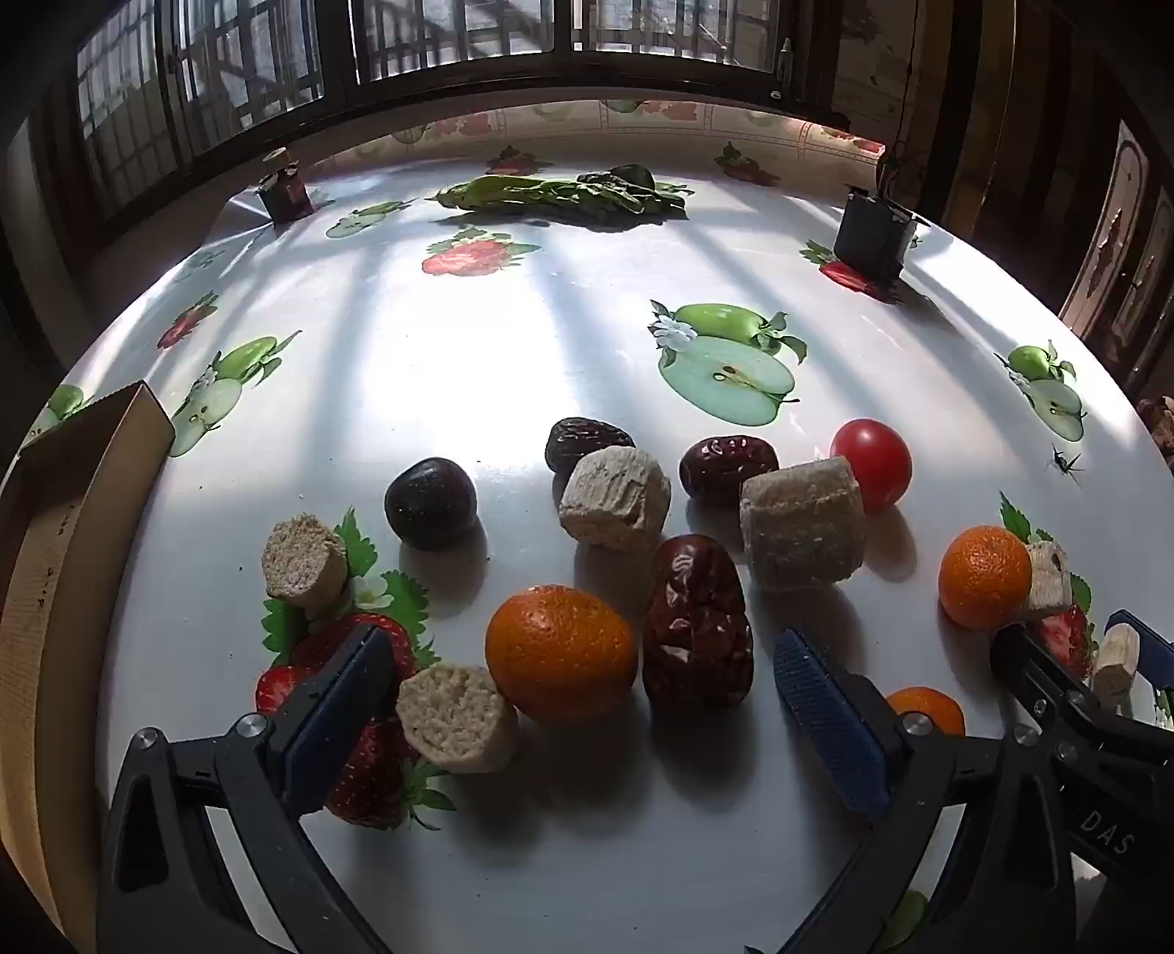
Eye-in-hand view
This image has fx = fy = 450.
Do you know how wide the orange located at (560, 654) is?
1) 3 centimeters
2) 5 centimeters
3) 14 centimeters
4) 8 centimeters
1)
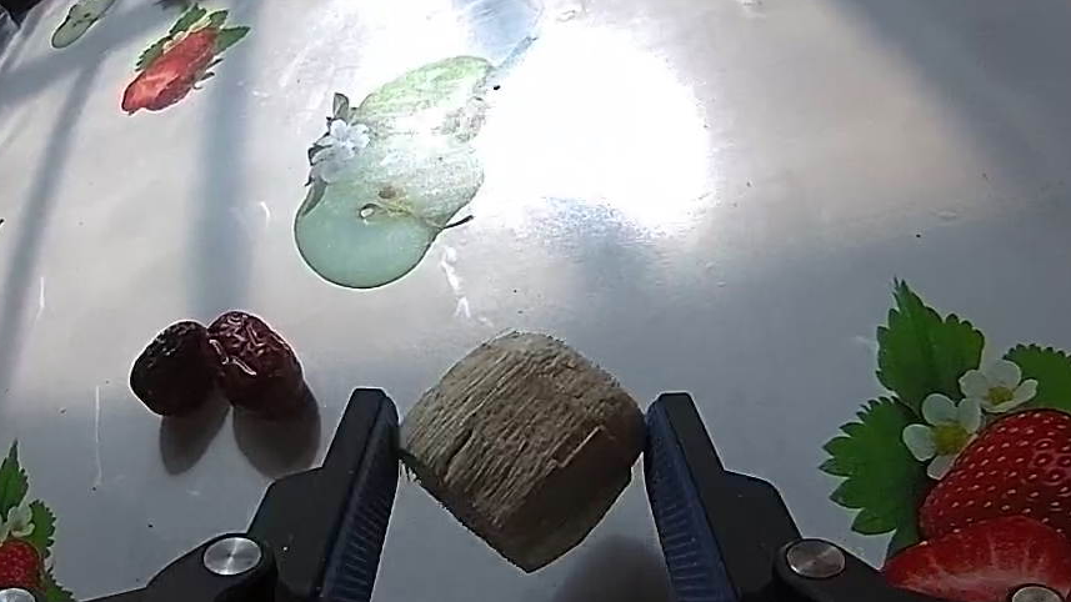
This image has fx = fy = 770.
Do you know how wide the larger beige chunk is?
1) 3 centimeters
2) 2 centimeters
1)
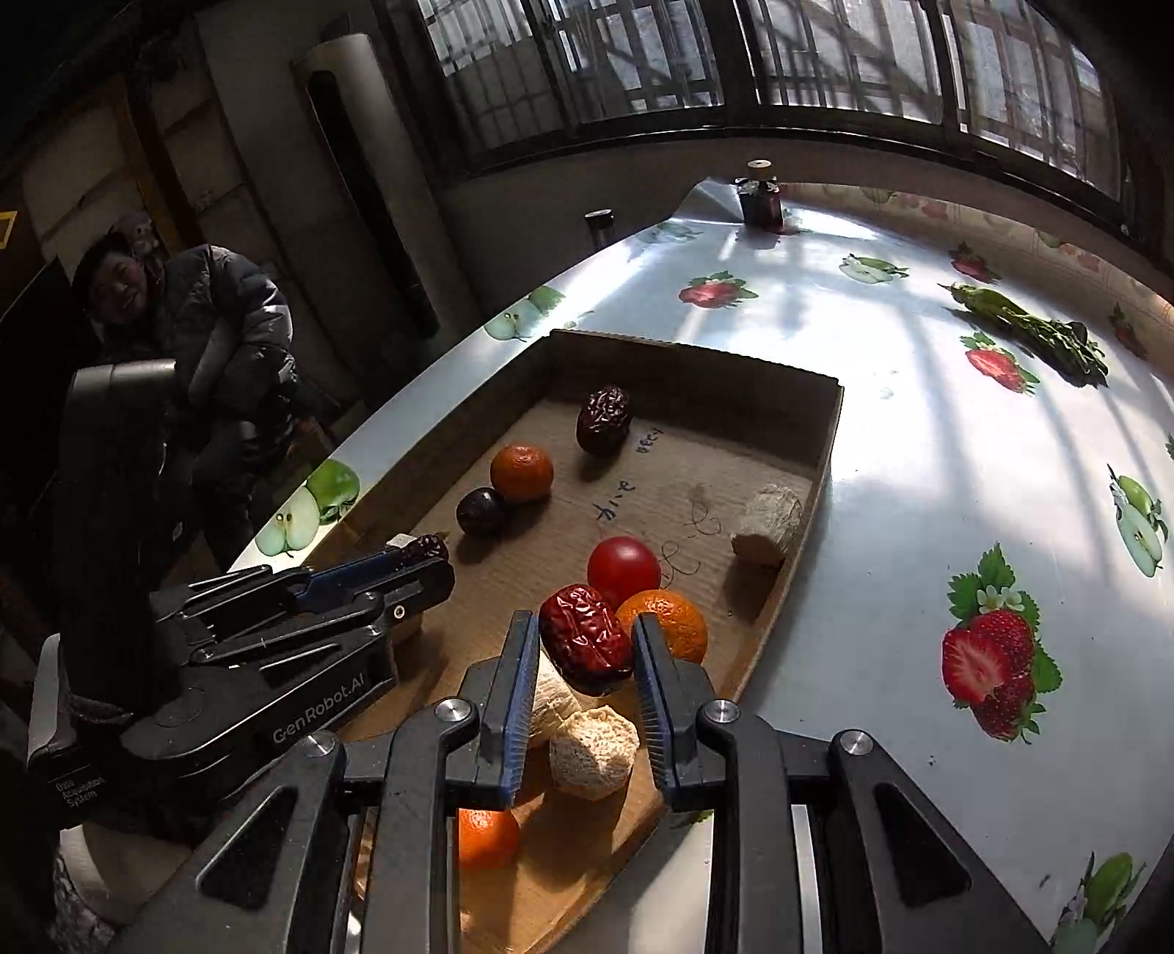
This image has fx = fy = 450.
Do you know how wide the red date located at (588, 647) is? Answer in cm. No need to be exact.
2 centimeters
